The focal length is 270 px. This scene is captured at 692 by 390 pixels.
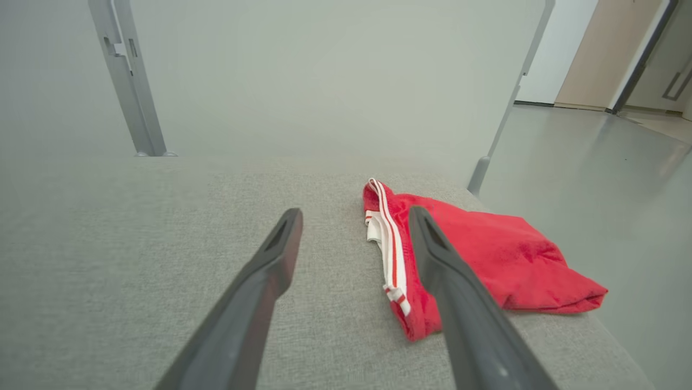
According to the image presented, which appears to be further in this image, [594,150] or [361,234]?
[594,150]

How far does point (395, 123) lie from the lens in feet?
2.518

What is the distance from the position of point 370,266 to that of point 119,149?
0.749 metres

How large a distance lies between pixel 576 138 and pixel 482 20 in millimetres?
2415

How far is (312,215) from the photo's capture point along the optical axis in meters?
0.309

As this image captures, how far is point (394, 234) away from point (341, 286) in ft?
0.242

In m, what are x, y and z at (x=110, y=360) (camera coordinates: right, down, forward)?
(-0.152, 0.107, 0.165)

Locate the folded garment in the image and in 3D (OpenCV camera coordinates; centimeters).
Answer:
(486,254), at (14.1, 5.9, 26.5)

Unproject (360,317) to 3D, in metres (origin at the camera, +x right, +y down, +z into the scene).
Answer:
(0.013, 0.098, 0.213)

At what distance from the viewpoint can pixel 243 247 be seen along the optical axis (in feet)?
0.835

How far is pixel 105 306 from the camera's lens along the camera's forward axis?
0.628 feet

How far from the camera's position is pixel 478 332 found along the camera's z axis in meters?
0.061

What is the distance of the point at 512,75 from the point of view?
759 millimetres

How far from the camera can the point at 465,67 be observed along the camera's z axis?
2.354 feet

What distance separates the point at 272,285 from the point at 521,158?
2214 mm

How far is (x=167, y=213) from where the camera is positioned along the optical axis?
0.926 ft

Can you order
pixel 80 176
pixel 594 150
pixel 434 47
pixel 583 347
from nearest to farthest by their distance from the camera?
pixel 583 347 → pixel 80 176 → pixel 434 47 → pixel 594 150

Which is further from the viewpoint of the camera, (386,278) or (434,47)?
(434,47)
